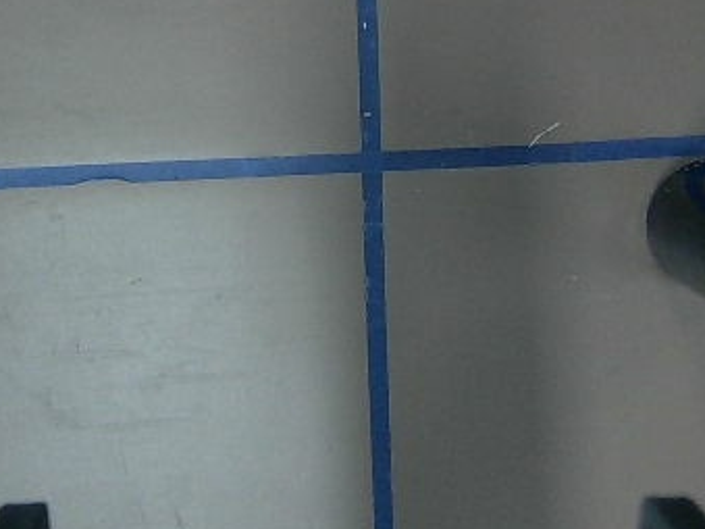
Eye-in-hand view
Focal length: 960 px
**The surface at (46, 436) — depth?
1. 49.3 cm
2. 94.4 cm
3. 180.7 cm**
1

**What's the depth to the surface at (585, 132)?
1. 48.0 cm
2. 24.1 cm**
1

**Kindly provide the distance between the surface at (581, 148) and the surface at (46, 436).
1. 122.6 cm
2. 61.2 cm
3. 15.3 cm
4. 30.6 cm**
4

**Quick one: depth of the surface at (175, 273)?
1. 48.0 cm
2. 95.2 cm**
1

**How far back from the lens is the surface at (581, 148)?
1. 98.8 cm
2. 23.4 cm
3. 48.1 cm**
3

